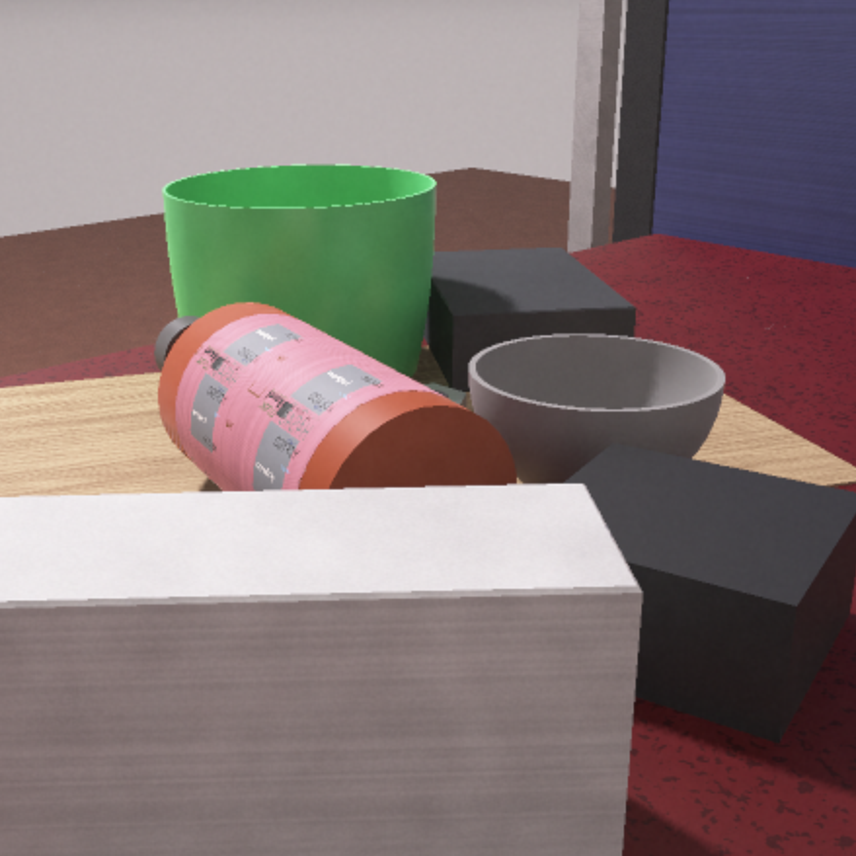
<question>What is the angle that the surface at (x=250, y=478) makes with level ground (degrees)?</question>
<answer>roughly 88 degrees</answer>
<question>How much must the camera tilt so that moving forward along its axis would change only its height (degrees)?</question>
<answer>roughly 69 degrees</answer>
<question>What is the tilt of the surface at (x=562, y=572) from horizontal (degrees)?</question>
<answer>roughly 0 degrees</answer>
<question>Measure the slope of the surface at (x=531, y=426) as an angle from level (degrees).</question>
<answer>roughly 82 degrees</answer>
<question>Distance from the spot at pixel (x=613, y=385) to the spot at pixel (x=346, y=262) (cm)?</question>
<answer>roughly 12.6cm</answer>
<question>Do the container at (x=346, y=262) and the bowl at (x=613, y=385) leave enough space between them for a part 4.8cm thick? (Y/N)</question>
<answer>Y</answer>
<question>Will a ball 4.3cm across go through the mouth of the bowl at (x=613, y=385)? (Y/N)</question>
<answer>Y</answer>
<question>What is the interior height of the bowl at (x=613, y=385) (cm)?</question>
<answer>roughly 3.8cm</answer>
